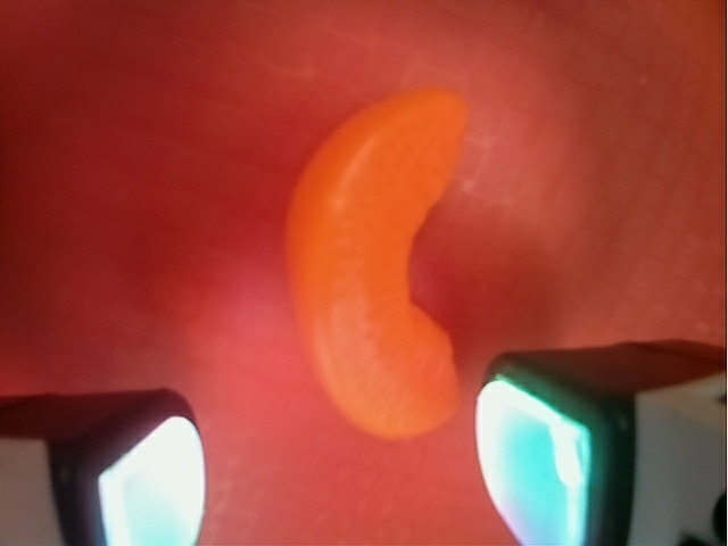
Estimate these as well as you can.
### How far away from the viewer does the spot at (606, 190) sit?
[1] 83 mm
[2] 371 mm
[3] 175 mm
1

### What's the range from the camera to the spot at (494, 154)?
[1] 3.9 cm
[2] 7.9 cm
2

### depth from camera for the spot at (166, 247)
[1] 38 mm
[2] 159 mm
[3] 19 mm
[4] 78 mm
4

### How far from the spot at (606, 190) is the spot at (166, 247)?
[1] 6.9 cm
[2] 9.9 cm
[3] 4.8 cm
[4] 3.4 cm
2

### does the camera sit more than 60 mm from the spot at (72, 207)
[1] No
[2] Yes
2

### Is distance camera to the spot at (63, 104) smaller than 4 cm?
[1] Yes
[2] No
2

